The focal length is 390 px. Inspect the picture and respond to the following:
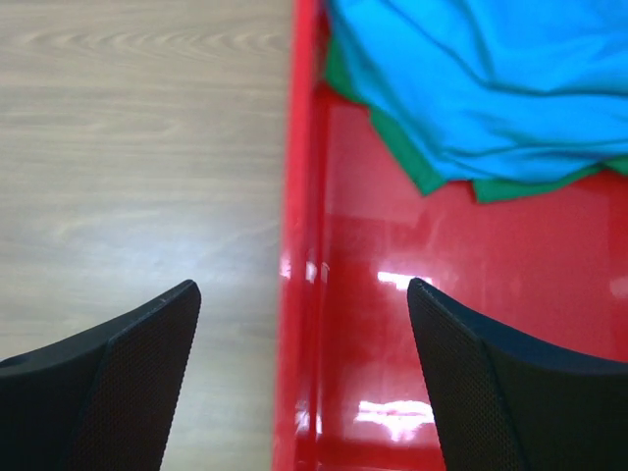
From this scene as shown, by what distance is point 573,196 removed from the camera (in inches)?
11.38

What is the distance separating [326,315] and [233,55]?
0.755 feet

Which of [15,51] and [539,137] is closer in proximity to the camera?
[539,137]

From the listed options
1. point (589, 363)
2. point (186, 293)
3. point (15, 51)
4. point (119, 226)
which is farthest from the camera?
point (15, 51)

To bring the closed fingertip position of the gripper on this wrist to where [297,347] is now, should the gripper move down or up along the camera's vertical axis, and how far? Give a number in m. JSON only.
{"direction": "down", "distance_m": 0.044}

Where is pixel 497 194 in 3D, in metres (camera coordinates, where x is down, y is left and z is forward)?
(-0.032, -0.134, 0.284)

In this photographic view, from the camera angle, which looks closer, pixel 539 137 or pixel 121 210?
pixel 539 137

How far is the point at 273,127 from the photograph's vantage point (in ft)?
1.037

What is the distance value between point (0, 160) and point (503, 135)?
0.410 m

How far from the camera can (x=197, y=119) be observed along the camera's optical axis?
1.057 ft

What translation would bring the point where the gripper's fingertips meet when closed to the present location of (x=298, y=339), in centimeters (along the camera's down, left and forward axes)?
(3.9, 0.4, 7.5)

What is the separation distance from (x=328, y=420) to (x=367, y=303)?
9.3cm

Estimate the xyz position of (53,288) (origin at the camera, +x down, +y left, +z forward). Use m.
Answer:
(0.043, 0.221, 0.319)

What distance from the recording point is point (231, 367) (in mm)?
301

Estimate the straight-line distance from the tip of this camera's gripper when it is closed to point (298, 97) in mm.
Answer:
136

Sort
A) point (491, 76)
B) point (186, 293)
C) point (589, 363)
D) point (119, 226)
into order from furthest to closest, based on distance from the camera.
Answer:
point (119, 226) > point (491, 76) > point (186, 293) > point (589, 363)

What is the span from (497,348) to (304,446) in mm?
215

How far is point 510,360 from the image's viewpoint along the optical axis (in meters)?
0.072

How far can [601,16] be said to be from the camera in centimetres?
22.4

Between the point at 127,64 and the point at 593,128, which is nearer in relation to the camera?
the point at 593,128

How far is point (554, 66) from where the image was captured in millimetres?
222

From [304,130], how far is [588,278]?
236 mm

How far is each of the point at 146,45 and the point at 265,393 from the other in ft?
1.019

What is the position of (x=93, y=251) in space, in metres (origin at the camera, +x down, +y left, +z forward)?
(0.012, 0.186, 0.319)

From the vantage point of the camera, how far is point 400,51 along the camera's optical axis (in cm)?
25.4

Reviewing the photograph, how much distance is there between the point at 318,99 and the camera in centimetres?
27.8

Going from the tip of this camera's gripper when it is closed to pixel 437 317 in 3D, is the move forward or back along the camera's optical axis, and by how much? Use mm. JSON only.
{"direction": "back", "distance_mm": 34}
